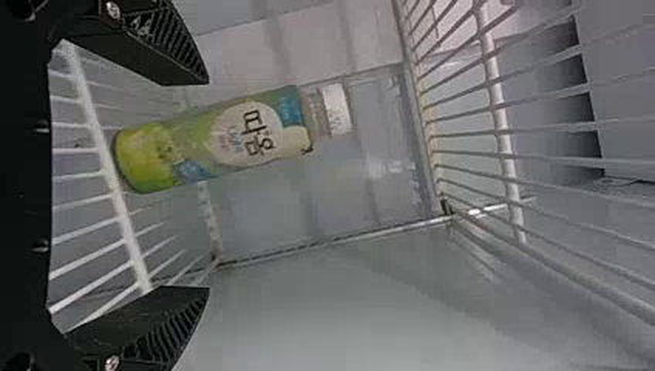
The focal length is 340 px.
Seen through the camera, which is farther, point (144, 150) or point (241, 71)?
point (241, 71)

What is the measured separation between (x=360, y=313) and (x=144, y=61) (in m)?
0.191

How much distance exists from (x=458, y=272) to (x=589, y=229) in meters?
0.104

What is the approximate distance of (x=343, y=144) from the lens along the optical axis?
0.425 meters

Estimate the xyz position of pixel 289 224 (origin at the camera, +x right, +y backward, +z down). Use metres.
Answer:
(-0.056, -0.439, 0.053)

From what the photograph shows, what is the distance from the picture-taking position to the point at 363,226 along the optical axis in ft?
1.434

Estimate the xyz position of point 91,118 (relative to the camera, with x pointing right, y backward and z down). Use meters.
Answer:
(-0.170, -0.235, -0.046)

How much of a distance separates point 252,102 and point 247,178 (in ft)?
0.649

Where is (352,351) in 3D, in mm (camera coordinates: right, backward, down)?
(11, -185, 93)

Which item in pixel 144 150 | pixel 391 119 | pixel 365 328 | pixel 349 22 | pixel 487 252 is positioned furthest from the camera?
pixel 391 119

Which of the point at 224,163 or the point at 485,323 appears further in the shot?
the point at 224,163

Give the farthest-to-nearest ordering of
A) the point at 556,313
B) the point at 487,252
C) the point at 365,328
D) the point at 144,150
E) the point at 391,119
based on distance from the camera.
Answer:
1. the point at 391,119
2. the point at 487,252
3. the point at 144,150
4. the point at 365,328
5. the point at 556,313

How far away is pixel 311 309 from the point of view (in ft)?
0.809

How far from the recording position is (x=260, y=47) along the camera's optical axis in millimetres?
392

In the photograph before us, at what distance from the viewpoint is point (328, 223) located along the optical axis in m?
0.438

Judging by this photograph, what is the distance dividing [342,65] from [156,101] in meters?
0.220

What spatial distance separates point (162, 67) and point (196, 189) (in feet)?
0.923

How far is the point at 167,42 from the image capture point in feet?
0.471

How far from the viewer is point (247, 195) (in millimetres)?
434

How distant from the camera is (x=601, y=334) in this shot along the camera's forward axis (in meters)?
0.155

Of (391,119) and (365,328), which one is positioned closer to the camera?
(365,328)

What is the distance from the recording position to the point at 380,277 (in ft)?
0.899

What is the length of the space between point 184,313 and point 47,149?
3.62 inches
